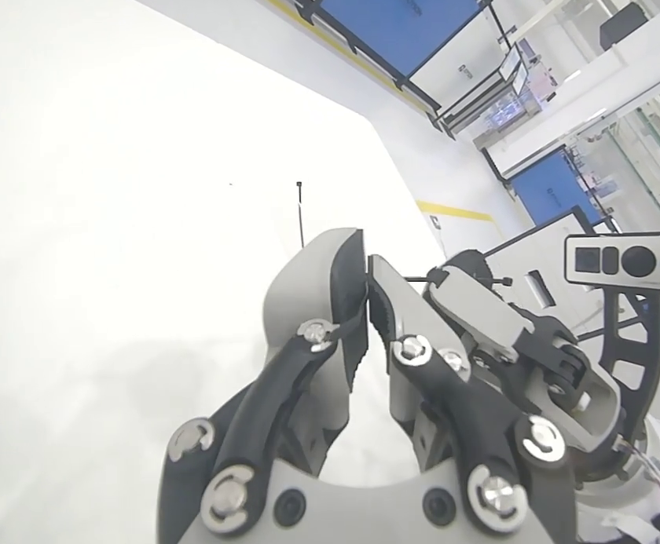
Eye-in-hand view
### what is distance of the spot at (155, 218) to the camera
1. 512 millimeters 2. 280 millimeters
2

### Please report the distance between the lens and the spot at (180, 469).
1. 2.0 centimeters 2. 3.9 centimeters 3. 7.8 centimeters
3

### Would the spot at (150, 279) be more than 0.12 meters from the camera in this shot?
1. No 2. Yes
2

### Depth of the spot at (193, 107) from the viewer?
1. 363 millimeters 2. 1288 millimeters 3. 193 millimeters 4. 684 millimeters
1

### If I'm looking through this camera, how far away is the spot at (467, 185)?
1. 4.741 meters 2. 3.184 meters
2

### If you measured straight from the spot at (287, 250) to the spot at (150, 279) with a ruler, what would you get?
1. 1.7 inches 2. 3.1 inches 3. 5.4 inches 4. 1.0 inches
3

